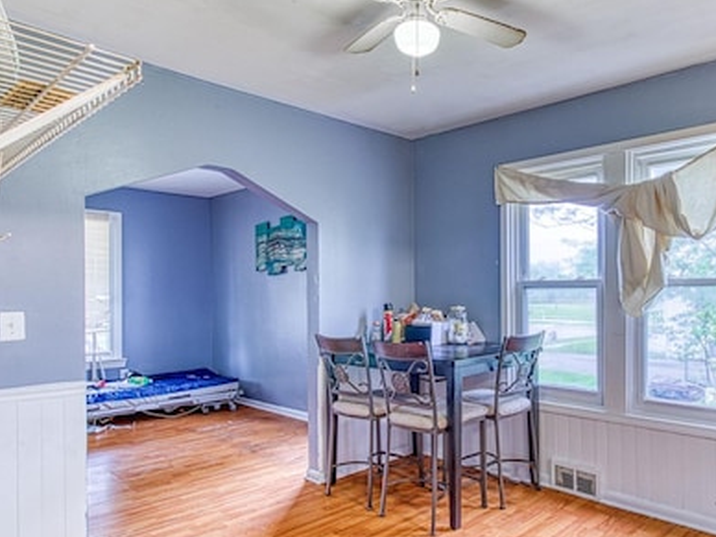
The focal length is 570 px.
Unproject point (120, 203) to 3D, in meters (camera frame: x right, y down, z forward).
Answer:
(-2.32, -0.63, 6.15)

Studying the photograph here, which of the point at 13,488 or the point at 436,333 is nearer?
the point at 13,488

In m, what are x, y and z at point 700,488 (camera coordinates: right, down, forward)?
(1.73, 1.11, 2.61)

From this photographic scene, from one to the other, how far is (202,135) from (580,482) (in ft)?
9.46

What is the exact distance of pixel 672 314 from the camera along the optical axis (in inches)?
110

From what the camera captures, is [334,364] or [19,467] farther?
[334,364]

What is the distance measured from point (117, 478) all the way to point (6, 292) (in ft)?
5.61

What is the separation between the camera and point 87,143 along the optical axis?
287 cm

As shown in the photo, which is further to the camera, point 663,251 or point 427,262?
point 427,262

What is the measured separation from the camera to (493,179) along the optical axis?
145 inches

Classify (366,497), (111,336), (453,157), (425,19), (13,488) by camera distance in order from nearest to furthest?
(425,19)
(13,488)
(366,497)
(453,157)
(111,336)

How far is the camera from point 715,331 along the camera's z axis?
265cm

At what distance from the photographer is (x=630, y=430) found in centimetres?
291

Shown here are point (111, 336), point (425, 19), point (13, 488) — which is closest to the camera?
point (425, 19)

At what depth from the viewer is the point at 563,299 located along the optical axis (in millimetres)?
3332

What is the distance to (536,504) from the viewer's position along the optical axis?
3047 mm

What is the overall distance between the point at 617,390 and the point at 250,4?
2.60 metres

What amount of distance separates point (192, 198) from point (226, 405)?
90.7 inches

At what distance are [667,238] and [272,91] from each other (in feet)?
7.60

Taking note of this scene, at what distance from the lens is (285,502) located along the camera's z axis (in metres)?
3.28

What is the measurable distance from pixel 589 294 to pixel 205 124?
2359 millimetres

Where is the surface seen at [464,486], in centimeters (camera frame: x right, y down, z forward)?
(66, 135, 339)

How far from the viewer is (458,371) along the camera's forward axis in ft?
9.50
